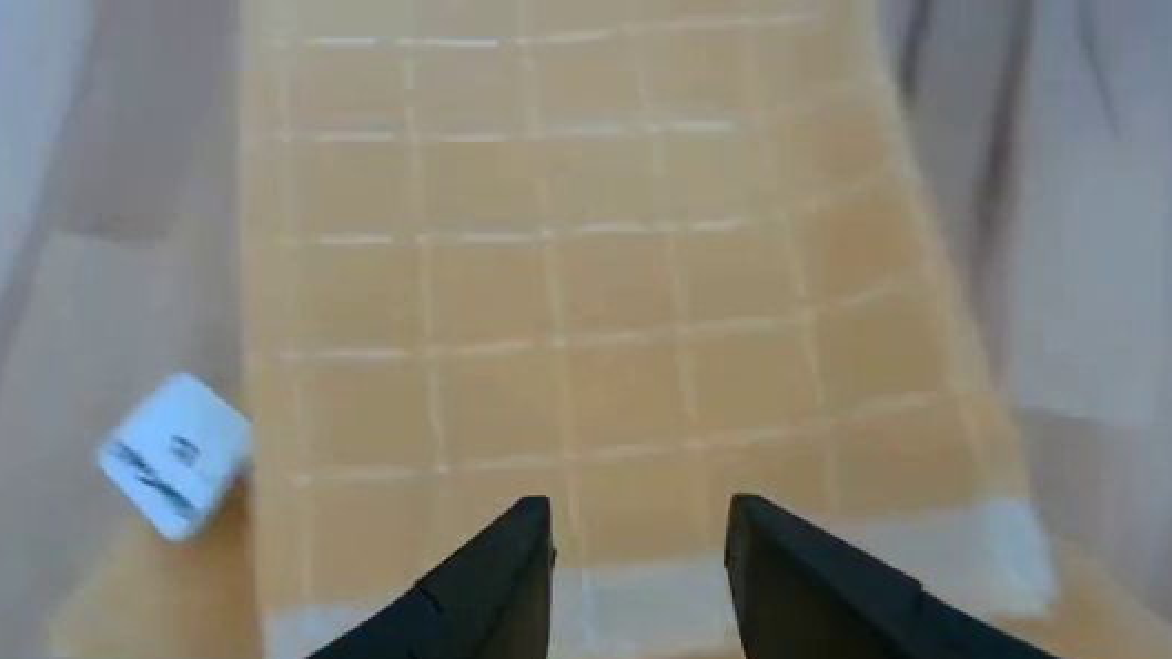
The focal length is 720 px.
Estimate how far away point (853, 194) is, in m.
0.22
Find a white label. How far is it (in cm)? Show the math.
Position in the image: (174, 455)
Edge pixels: (134, 501), (228, 406)
Span in the image = √((228 − 134)² + (501 − 406)²) = 134 px
Real span ≈ 3.6 cm
Distance from the camera = focal length × real span / span in the image = 720 × 3.6 / 134 = 19.3 cm
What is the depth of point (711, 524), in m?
0.21
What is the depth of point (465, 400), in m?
0.22
